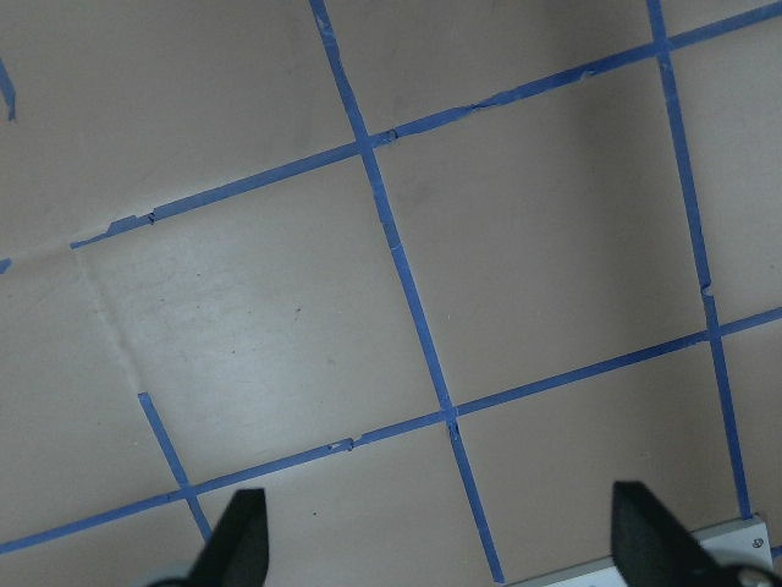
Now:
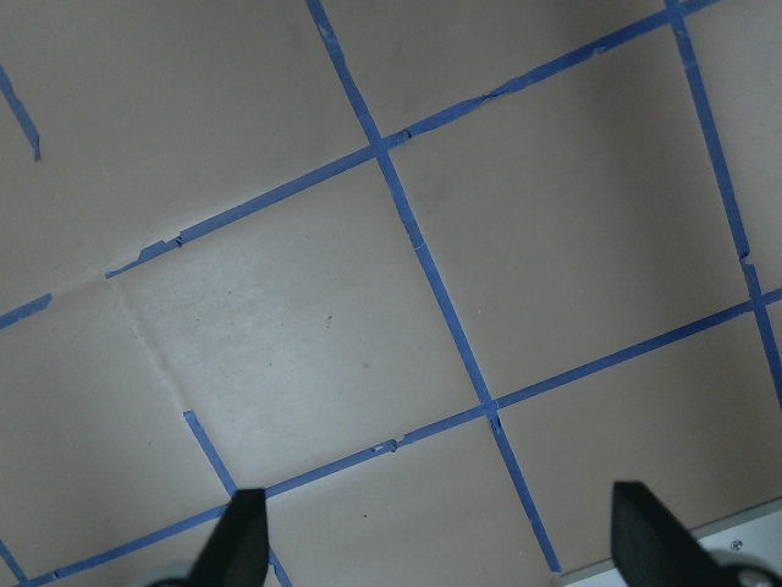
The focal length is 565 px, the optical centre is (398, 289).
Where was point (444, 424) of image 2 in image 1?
[402, 427]
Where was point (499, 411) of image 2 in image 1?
[458, 418]
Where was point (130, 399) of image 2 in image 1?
[83, 375]
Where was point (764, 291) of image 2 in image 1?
[721, 322]
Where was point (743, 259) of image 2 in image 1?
[704, 290]
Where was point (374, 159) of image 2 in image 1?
[359, 156]
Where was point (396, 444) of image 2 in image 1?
[353, 443]
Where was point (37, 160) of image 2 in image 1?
[11, 119]
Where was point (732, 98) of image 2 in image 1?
[707, 134]
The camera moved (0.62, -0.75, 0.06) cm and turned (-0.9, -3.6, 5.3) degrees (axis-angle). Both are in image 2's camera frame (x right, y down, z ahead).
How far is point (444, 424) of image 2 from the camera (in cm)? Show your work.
In image 1: (402, 427)
Lens distortion: small
Without the rotation = (402, 427) rotated by (0.9, 3.6, -5.3) degrees = (450, 415)
Shift in y = 415 - 424 = -9 px, too small to triangulate
Estimated depth ≈ 50.1 cm
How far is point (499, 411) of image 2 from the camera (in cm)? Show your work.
In image 1: (458, 418)
Lens distortion: small
Without the rotation = (458, 418) rotated by (0.9, 3.6, -5.3) degrees = (505, 402)
Shift in y = 402 - 411 = -9 px, too small to triangulate
Estimated depth ≈ 49.7 cm
